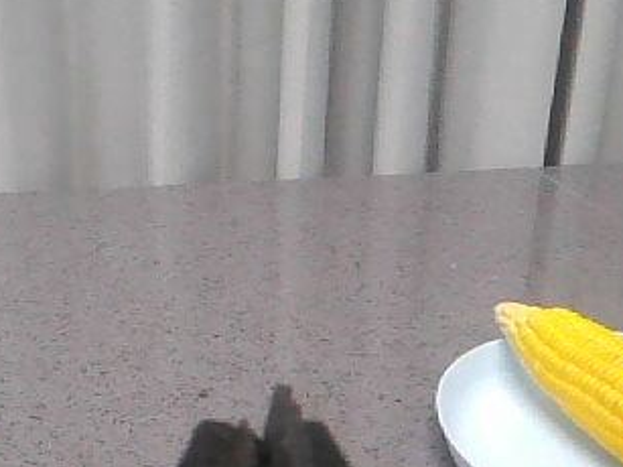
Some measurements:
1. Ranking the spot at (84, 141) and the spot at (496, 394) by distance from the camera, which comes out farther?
the spot at (84, 141)
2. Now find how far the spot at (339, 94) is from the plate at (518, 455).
approx. 45.0 centimeters
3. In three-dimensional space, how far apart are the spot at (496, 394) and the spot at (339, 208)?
approx. 29.8 centimeters
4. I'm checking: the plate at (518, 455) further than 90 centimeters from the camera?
nope
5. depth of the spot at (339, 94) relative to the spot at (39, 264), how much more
approx. 19.8 centimeters
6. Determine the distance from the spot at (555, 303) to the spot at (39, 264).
approx. 32.8 centimeters
